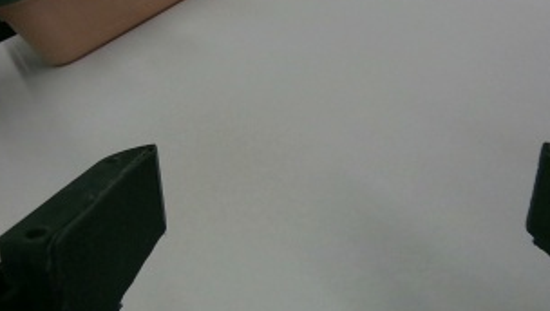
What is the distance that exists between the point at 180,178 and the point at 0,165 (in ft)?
0.558

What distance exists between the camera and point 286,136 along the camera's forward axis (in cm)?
25.2

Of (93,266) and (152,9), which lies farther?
(152,9)

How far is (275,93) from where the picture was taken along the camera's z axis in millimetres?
286

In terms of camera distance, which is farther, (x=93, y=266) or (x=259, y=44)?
(x=259, y=44)

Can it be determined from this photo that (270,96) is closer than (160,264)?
No

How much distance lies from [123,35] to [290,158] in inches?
11.56

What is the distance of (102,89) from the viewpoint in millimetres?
364

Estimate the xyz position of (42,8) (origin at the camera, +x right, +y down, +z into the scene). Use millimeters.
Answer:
(-216, -138, 376)

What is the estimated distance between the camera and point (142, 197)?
8.4cm

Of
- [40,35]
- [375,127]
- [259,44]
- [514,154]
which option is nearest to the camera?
[514,154]

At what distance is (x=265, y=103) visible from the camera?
280 millimetres

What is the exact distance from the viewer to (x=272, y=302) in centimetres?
18.2

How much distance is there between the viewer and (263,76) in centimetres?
30.4

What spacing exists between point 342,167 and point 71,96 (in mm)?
276

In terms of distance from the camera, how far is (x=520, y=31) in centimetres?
25.1

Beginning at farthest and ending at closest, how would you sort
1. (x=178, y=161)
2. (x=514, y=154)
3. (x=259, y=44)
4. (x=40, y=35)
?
(x=40, y=35) > (x=259, y=44) > (x=178, y=161) > (x=514, y=154)

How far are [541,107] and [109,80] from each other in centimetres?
34.7

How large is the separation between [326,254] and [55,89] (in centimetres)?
32.8

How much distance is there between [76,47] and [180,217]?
273 mm

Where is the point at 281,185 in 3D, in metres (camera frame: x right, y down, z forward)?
(0.004, 0.017, 0.227)

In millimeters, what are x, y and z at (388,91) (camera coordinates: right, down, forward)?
(75, -42, 252)

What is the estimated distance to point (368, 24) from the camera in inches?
12.27
